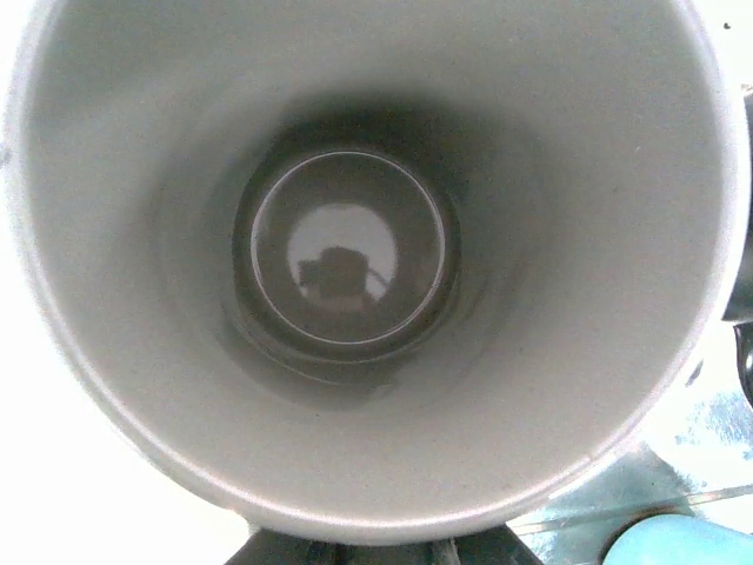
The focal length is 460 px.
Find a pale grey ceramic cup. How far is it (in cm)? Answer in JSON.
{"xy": [393, 370], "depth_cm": 12.8}
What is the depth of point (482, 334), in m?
0.110
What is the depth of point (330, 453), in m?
0.067
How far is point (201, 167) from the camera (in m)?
0.099
